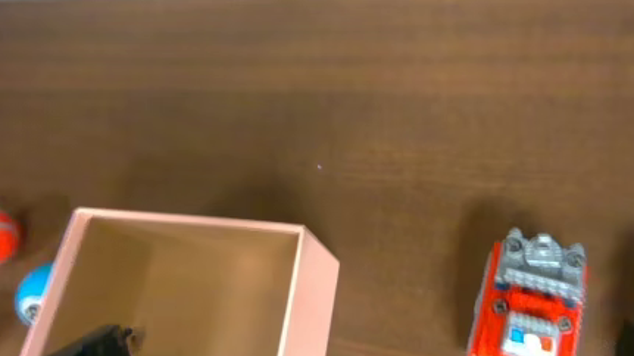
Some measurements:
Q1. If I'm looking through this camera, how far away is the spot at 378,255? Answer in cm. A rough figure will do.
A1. Looks like 40cm.

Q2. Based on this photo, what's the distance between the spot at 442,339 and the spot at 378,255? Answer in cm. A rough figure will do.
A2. About 8cm, straight-line.

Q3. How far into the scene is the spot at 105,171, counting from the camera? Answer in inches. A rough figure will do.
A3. 21in from the camera.

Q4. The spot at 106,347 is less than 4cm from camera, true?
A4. no

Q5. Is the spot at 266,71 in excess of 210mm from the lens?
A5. yes

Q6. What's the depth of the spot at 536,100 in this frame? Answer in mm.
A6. 419mm, roughly.

